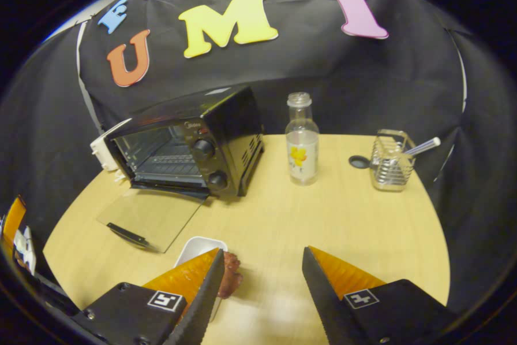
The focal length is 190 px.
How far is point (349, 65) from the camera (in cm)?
41.1
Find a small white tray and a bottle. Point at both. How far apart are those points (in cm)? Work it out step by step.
Small white tray: pixel (200, 245), depth ≈ 25.0 cm
Bottle: pixel (302, 130), depth ≈ 29.8 cm
Difference across the image ≈ 26.0 cm
Depth difference = 29.8 - 25.0 = 4.8 cm
Total distance = √(difference across the image² + depth difference²) = √(26.0² + 4.8²) = 26.4 cm
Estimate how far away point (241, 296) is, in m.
0.206
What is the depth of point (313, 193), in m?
0.342
